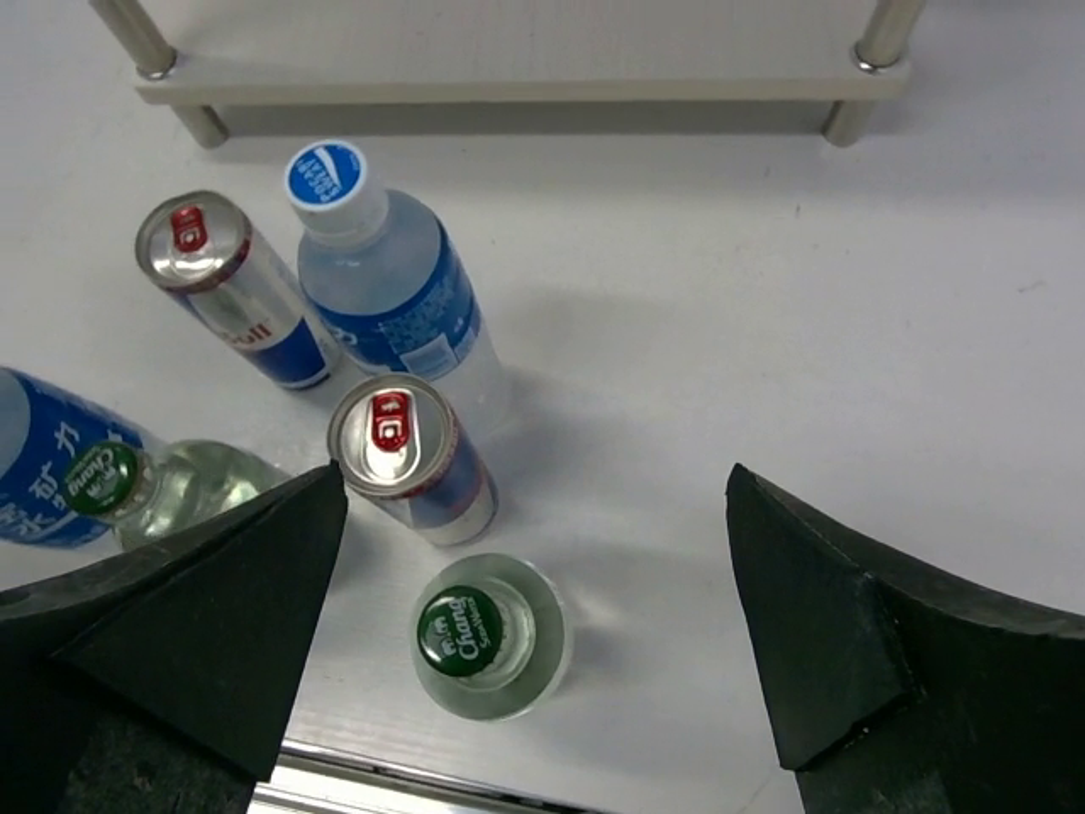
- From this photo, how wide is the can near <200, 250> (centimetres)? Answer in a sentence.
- The breadth of the can near <200, 250> is about 4.9 cm.
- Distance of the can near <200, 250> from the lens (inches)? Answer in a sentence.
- The can near <200, 250> sits 11.9 in from the camera.
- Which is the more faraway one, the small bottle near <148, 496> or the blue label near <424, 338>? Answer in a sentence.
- In terms of distance to the camera, between the small bottle near <148, 496> and the blue label near <424, 338> the larger belongs to the blue label.
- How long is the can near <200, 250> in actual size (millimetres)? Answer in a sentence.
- Based on the photo, the length of the can near <200, 250> is estimated at 130 mm.
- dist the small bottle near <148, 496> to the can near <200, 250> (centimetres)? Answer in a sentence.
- The can near <200, 250> lies at a distance from the small bottle near <148, 496> of about 12.4 cm.
